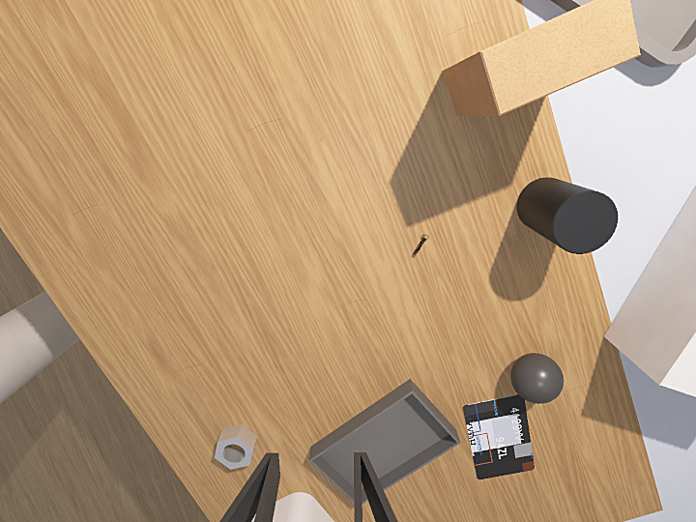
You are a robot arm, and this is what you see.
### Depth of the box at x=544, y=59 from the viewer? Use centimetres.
The box at x=544, y=59 sits about 20.7 centimetres away.

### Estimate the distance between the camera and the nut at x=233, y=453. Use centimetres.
Close to 39.4 centimetres.

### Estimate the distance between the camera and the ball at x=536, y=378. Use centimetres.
Maybe 33.2 centimetres.

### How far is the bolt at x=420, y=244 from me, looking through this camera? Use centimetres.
33.2 centimetres or so.

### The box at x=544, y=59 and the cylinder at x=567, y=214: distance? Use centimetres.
9.7 centimetres

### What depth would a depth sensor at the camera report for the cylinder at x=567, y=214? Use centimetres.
About 26.3 centimetres.

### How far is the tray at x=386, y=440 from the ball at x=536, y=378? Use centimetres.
approx 14.6 centimetres

